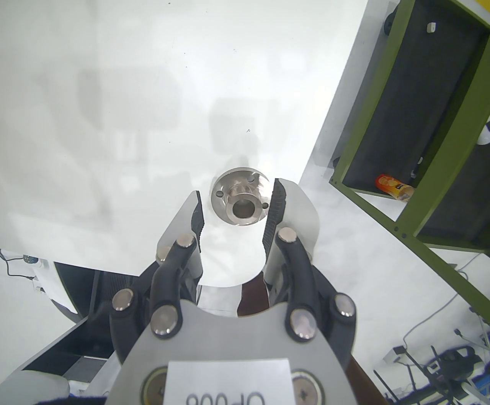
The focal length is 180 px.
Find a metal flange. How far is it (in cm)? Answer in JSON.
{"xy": [242, 207], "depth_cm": 15.0}
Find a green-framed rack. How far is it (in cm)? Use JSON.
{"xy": [360, 126], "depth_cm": 60.9}
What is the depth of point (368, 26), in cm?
57.8
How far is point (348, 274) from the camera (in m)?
1.142
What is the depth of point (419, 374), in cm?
207.3
